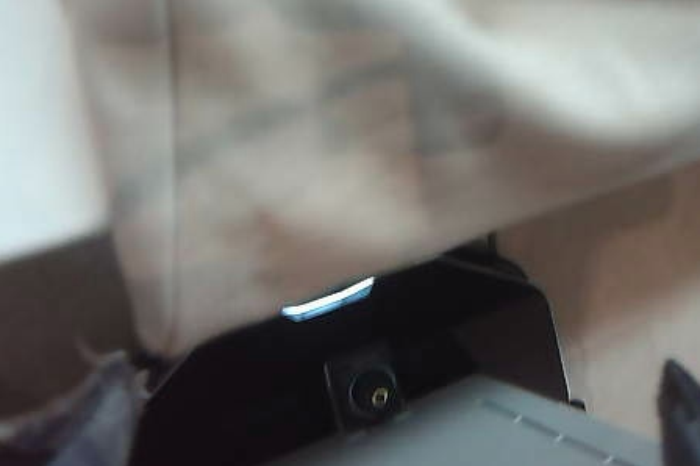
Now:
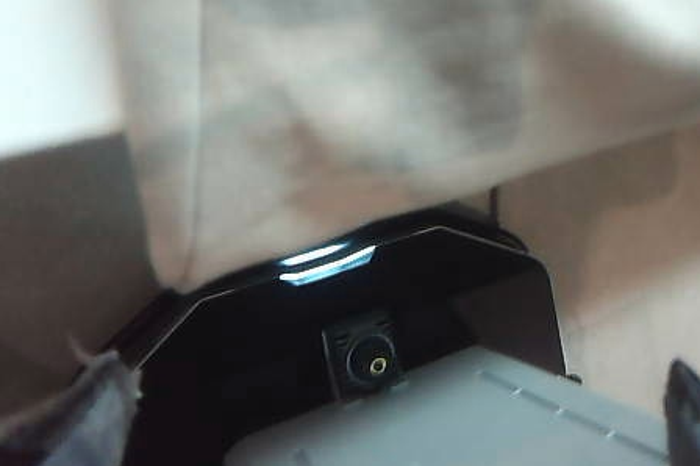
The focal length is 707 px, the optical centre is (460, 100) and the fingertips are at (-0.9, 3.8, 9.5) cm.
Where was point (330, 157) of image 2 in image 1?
[294, 239]
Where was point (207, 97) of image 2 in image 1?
[181, 200]
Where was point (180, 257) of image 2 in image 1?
[164, 332]
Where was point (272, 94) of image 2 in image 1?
[239, 193]
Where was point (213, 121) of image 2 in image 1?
[187, 219]
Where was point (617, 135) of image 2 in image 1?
[556, 200]
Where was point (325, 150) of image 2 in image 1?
[289, 234]
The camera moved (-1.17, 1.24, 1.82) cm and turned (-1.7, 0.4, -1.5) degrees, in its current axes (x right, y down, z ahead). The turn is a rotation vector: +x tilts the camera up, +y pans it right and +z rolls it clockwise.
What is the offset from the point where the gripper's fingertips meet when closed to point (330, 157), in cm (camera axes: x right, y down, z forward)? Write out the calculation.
Match in image 1: (294, 239)
Lens distortion: small
Without the rotation = (294, 239) rotated by (1.7, -0.4, 1.5) degrees = (286, 213)
Parallax in y = 213 - 157 = 56 px
Pixels from centre = 213 - 100 = 113 px
Depth = (focal length * move down - pixels from centre * move ahead) / parallax = (707 * 1.24 - 113 * 1.82) / 56 = (876.68 - 205.66) / 56 = 671.02 / 56 = 12.0 cm
Right of the camera = (x - centre x) * depth / focal length = (330 - 460) * 12.0 / 707 = -2.2 cm
Down from the camera = (y - centre y) * depth / focal length = (157 - 100) * 12.0 / 707 = 1.0 cm
Offset = (right, down, depth) - fingertips = (-2.2, 1.0, 12.0) - (-0.9, 3.8, 9.5) = (-1.3, -2.8, 2.5) cm
If I closed now, would that point be between the fingertips? no
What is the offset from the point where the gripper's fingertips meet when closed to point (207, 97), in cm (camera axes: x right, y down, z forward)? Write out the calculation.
Match in image 1: (181, 200)
Lens distortion: small
Without the rotation = (181, 200) rotated by (1.7, -0.4, 1.5) degrees = (174, 172)
Parallax in y = 172 - 97 = 75 px
Pixels from centre = 172 - 100 = 72 px
Depth = (focal length * move down - pixels from centre * move ahead) / parallax = (707 * 1.24 - 72 * 1.82) / 75 = (876.68 - 131.04) / 75 = 745.64 / 75 = 9.9 cm
Right of the camera = (x - centre x) * depth / focal length = (207 - 460) * 9.9 / 707 = -3.5 cm
Down from the camera = (y - centre y) * depth / focal length = (97 - 100) * 9.9 / 707 = 0.0 cm
Offset = (right, down, depth) - fingertips = (-3.5, 0.0, 9.9) - (-0.9, 3.8, 9.5) = (-2.6, -3.8, 0.4) cm
If I closed now, would that point be between the fingertips? no
